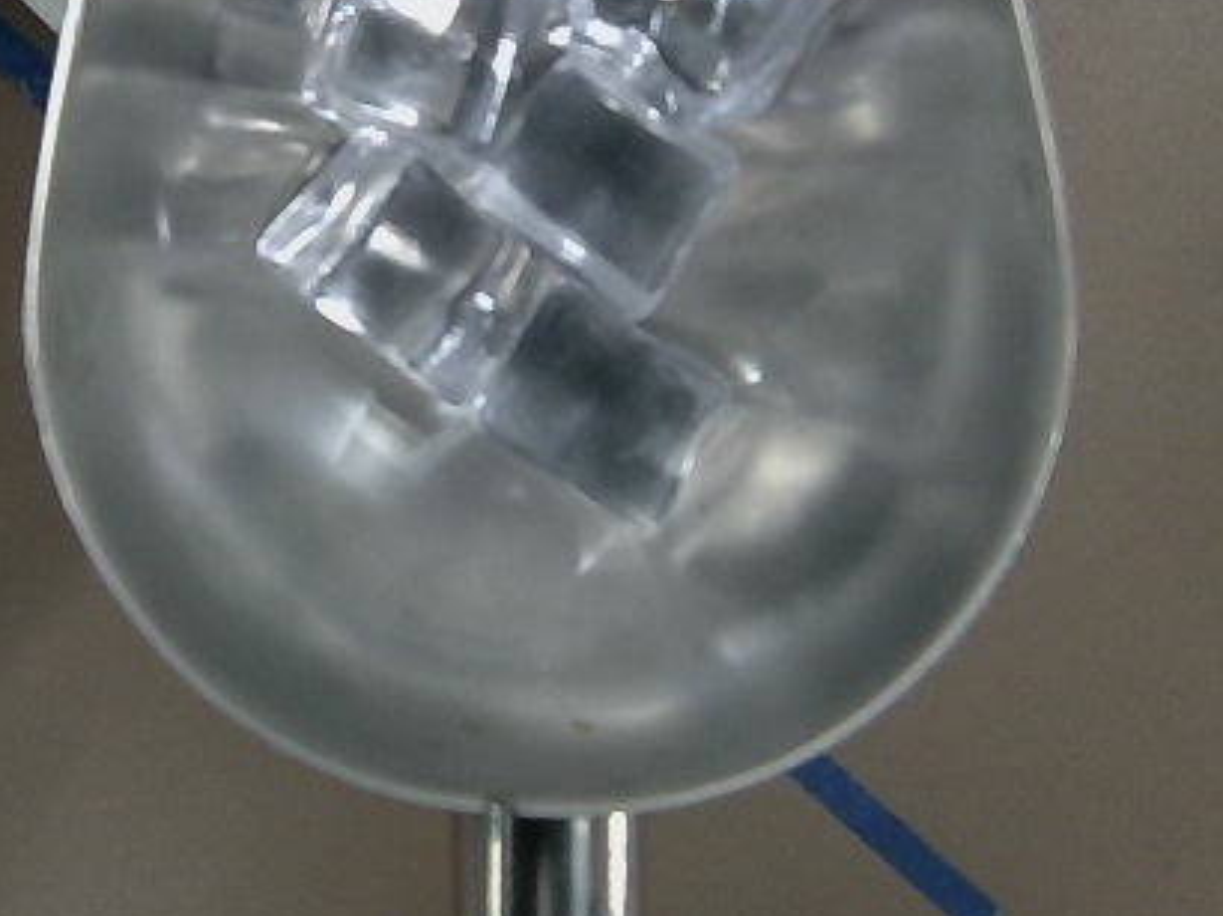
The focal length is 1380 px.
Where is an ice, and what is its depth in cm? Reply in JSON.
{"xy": [607, 407], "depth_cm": 12.2}
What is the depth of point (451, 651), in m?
0.105
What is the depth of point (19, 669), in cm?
32.0
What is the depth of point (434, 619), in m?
0.107
